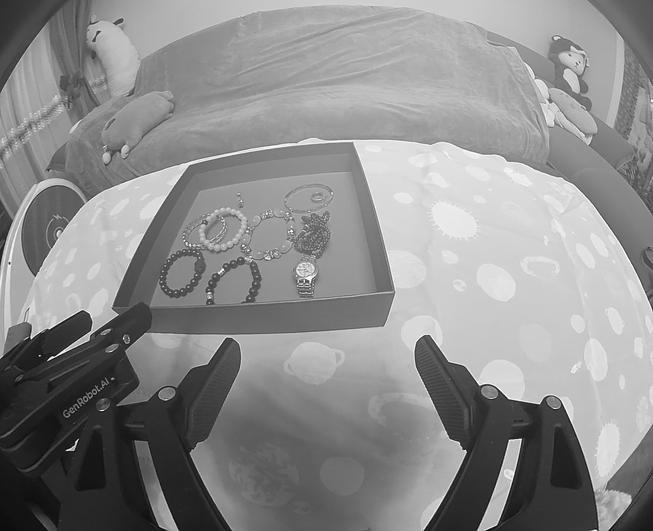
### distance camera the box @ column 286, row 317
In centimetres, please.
17.7

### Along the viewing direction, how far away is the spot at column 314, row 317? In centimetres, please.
18.0

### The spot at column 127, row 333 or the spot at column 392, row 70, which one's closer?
spot at column 127, row 333

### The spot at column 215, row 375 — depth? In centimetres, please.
8.1

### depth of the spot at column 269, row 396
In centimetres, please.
16.9

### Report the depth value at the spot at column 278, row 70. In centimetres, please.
86.8

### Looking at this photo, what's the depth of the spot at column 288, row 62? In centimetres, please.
85.2

